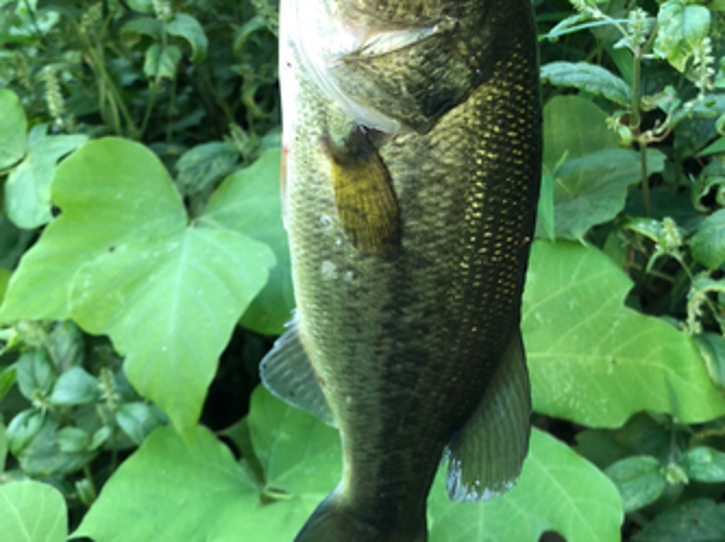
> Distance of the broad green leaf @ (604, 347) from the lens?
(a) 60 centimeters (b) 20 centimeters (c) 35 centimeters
c
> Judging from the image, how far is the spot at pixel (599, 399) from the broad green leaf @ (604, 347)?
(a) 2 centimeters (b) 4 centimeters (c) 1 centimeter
a
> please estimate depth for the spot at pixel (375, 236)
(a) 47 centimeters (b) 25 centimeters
b
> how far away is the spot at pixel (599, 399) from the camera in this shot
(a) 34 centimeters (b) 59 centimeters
a
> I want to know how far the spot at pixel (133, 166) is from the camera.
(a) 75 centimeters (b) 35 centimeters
b
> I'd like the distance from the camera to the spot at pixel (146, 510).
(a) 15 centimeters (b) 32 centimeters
b
